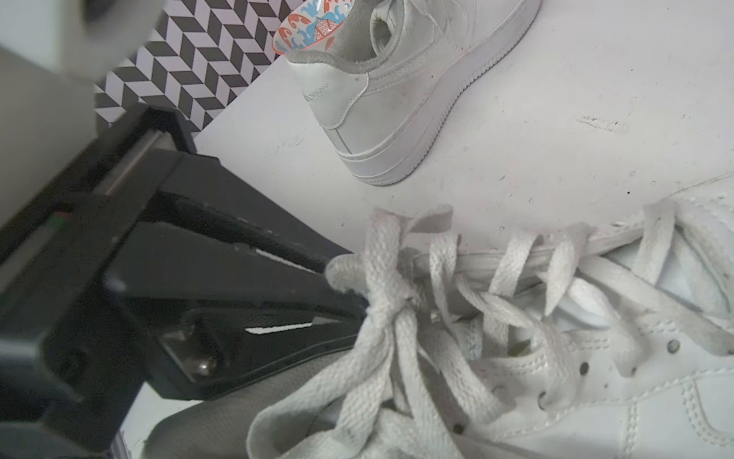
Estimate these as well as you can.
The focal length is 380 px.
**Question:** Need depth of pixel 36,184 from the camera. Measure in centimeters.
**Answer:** Approximately 11.0 centimeters

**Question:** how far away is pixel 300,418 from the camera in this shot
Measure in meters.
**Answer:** Approximately 0.110 meters

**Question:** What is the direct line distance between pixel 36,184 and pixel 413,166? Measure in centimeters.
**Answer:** Approximately 25.2 centimeters

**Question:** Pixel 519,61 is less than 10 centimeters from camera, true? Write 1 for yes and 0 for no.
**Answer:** 0

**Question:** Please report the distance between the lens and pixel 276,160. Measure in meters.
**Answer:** Approximately 0.446 meters

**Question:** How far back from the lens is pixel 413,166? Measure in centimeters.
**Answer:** Approximately 32.7 centimeters

